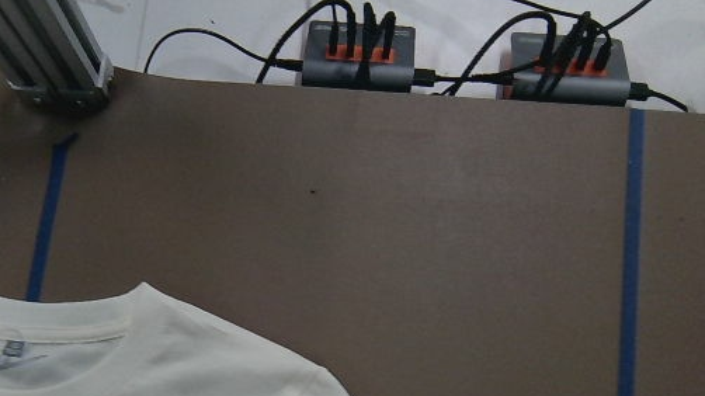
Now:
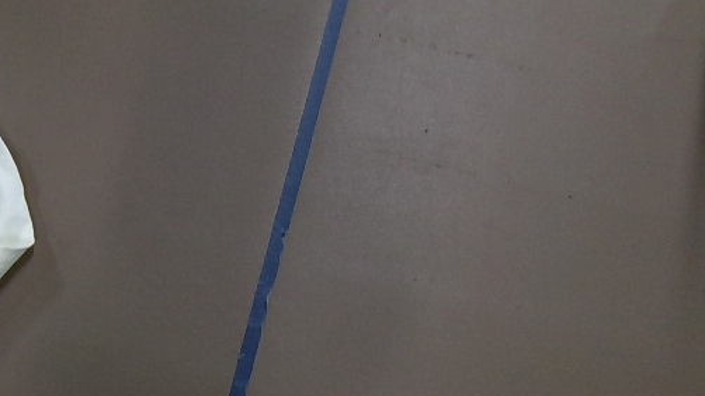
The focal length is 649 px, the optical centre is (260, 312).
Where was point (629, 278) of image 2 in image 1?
out of view
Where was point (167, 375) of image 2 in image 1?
out of view
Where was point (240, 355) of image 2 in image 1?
out of view
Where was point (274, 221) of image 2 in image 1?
out of view
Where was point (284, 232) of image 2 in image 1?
out of view
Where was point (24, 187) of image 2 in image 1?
out of view
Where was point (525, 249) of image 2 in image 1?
out of view
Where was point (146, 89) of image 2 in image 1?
[459, 311]
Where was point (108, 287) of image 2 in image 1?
out of view
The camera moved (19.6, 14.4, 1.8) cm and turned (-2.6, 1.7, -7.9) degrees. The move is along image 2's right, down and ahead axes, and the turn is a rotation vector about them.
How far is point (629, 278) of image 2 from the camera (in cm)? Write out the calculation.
In image 1: out of view, so can't triangulate
Depth by eye ≈ 40.3 cm
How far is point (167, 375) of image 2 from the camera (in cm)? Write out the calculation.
In image 1: out of view, so can't triangulate
Depth by eye ≈ 39.8 cm
